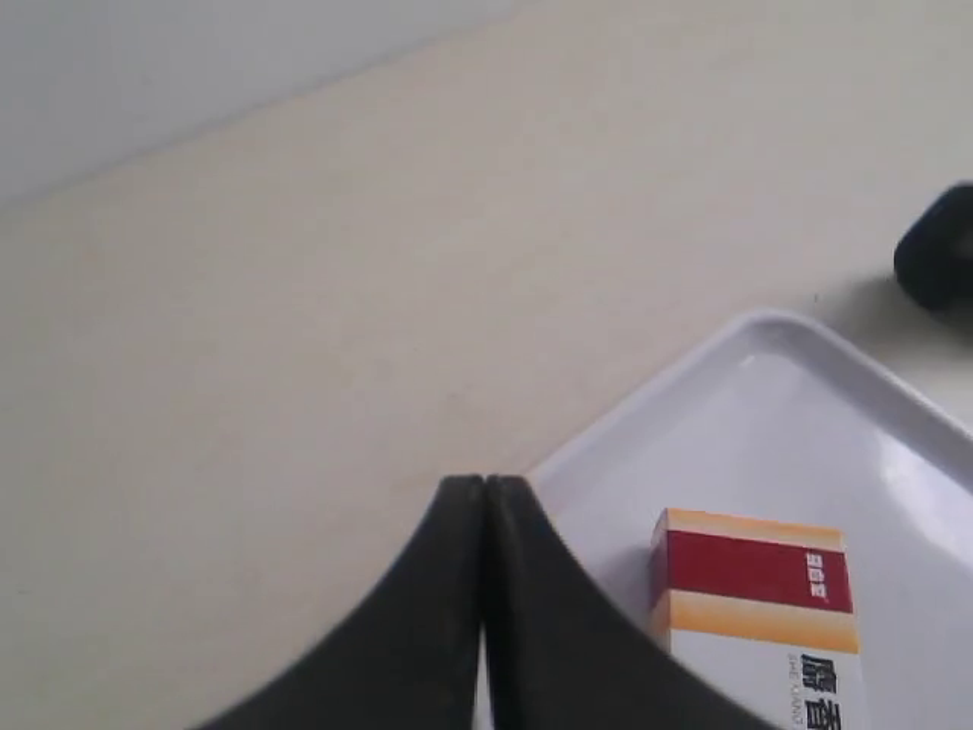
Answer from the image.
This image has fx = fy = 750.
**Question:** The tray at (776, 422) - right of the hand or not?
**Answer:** Yes

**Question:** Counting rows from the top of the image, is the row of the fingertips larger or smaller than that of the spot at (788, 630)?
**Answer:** Smaller

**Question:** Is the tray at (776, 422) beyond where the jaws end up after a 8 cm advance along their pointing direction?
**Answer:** Yes

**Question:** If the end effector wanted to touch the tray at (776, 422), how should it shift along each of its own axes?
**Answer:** 12.2 cm right, 7.6 cm down and 18.4 cm forward

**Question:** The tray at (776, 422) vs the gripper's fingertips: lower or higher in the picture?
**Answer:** Higher

